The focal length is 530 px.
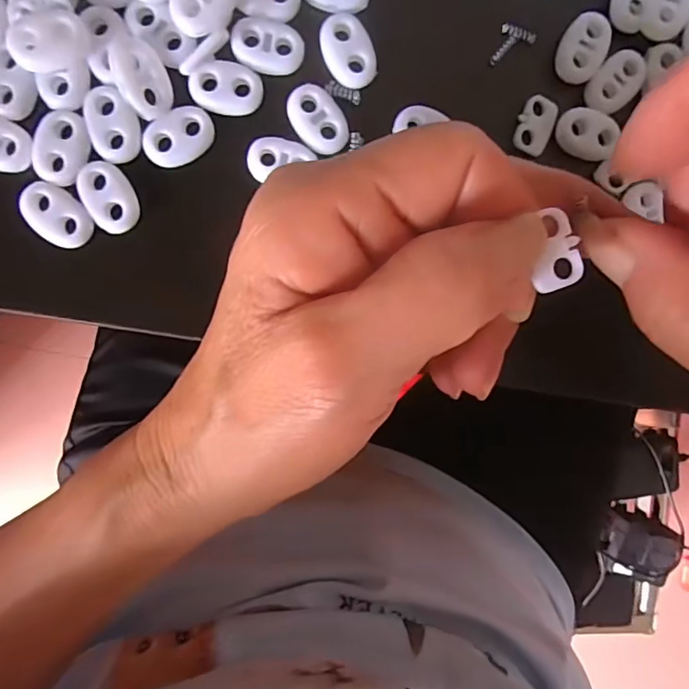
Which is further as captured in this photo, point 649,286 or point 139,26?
point 139,26

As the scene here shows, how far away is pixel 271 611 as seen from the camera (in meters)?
0.229

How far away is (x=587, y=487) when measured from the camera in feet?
1.401

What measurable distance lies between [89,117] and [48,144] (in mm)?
15

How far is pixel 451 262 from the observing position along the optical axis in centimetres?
10.1

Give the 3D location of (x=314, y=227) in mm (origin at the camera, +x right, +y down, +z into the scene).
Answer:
(-6, -24, 110)

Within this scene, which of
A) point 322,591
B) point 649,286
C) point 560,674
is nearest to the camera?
point 649,286

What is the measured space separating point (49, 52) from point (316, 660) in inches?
9.17

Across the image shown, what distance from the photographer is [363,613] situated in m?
0.233

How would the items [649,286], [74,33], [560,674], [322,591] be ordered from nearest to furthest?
[649,286]
[74,33]
[322,591]
[560,674]

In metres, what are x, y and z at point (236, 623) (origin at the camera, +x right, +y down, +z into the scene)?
(-0.045, 0.116, 0.220)

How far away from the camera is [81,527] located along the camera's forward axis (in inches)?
5.45

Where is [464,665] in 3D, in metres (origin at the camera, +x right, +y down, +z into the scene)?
(0.049, 0.132, 0.218)

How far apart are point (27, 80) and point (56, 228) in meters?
0.045

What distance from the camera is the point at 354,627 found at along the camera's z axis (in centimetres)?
22.7

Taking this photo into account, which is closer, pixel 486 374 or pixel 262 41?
pixel 486 374

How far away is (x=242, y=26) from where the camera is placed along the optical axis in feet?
0.540

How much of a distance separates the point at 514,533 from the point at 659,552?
43.3 cm

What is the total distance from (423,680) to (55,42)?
256 millimetres

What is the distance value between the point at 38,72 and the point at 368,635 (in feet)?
0.784

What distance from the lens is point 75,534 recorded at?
139 mm

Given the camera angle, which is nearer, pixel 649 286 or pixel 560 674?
pixel 649 286

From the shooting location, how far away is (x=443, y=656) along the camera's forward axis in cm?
21.9
